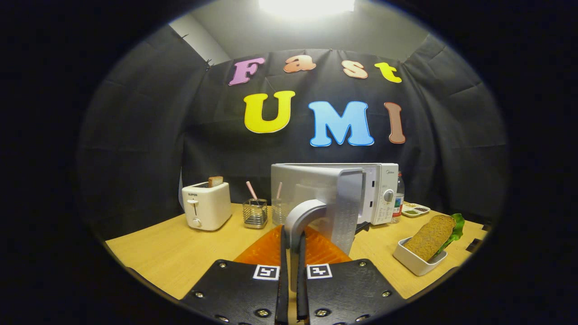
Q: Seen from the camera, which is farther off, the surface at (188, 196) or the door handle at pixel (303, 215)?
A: The surface at (188, 196).
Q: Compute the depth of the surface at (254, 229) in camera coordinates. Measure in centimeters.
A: 42.6 cm.
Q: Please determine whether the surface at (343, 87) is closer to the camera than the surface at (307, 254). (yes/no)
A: No.
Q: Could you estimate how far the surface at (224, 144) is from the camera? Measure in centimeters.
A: 79.3 cm.
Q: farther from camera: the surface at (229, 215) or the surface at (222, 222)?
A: The surface at (229, 215).
